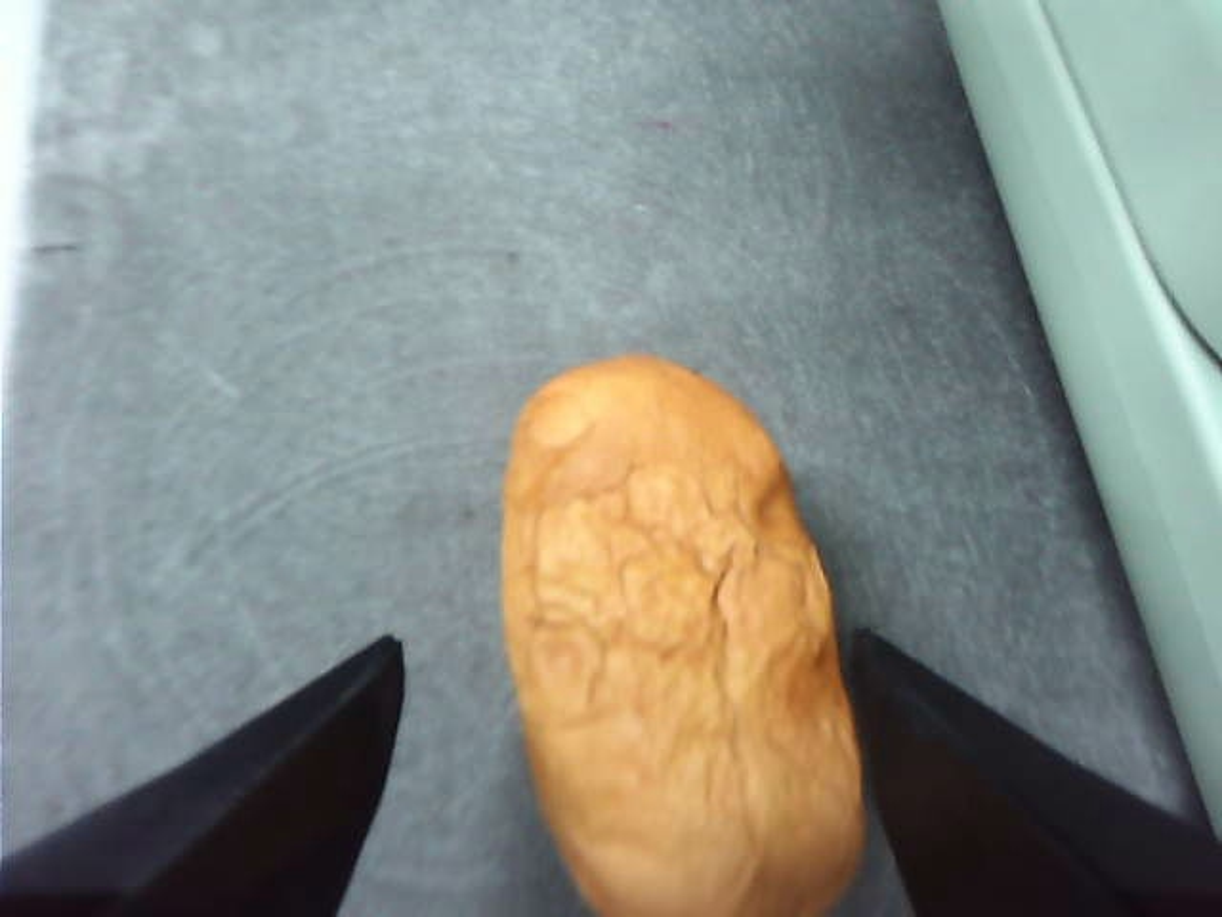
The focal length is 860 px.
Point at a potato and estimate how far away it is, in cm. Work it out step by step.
Pixel: (673, 635)
Edge pixels: (513, 672), (831, 615)
Apparent size = √((831 - 513)² + (672 - 615)²) = 323 px
Actual size ≈ 4.7 cm
Distance from the camera = focal length · actual size / apparent size = 860 · 4.7 / 323 = 12.5 cm
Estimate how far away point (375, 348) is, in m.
0.187
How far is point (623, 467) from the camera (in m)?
0.131
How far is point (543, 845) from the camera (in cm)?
15.4
